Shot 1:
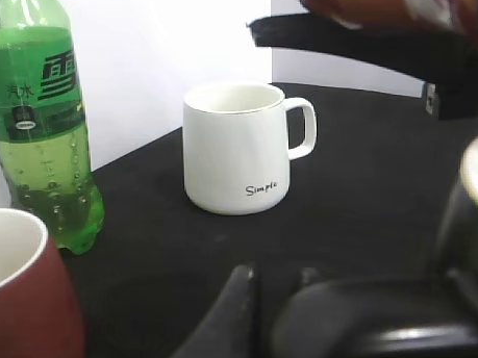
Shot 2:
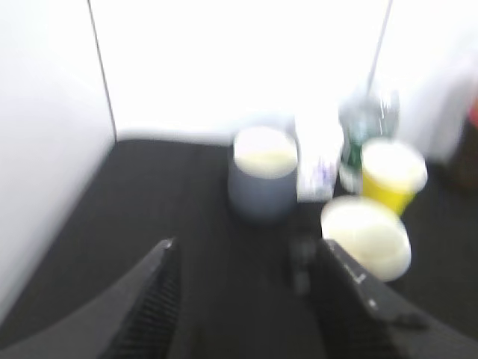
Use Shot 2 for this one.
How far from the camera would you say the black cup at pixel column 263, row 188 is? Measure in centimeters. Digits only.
43.3
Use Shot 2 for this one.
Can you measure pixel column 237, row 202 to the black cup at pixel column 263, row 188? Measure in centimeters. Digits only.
4.5
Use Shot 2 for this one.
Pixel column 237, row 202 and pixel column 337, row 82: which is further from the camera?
pixel column 337, row 82
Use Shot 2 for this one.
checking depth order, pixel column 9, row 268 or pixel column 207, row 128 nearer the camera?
pixel column 9, row 268
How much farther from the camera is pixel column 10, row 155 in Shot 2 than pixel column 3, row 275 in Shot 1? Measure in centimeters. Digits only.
11.7
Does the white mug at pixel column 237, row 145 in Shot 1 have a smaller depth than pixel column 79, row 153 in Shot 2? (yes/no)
Yes
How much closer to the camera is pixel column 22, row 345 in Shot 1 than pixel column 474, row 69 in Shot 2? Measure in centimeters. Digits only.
28.4
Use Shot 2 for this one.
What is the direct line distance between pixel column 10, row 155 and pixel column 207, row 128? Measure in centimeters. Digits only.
29.3
